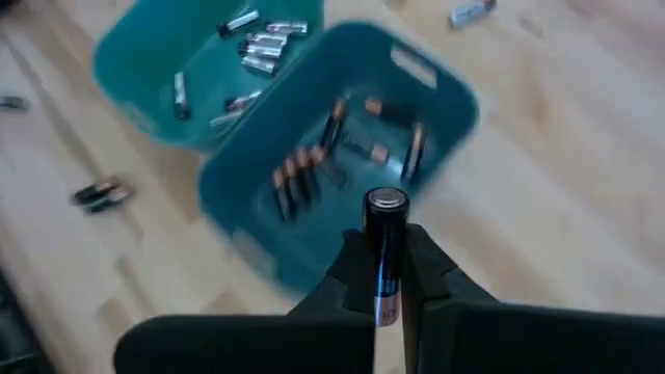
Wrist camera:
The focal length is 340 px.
Between point <246, 144> and the dark battery at <384, 241>, the distance is 212 millimeters.
Of point <604, 255> and the dark battery at <384, 241>, the camera is closer to the dark battery at <384, 241>.
Point <26, 76> lies at roughly 412 millimeters from the camera.
The distance from the camera to point <621, 114> is 304 millimeters.
Point <484, 39> appears at a camera distance of 338 millimeters.
Of point <354, 282> and point <144, 84>, the more distant from the viewpoint is point <144, 84>.
Point <246, 144> is at a depth of 279 millimeters.
